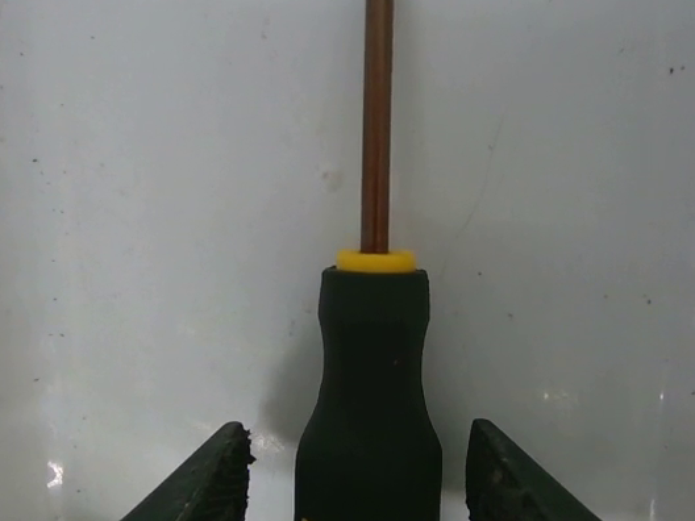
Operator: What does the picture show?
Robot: A screwdriver with a dark handle and a yellow collar lies on a speckled, shiny white surface, with two black gripper fingers at the bottom edge.
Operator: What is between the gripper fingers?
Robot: The screwdriver's dark handle
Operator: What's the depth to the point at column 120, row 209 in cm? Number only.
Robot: 11
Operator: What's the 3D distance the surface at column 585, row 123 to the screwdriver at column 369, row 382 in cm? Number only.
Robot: 6
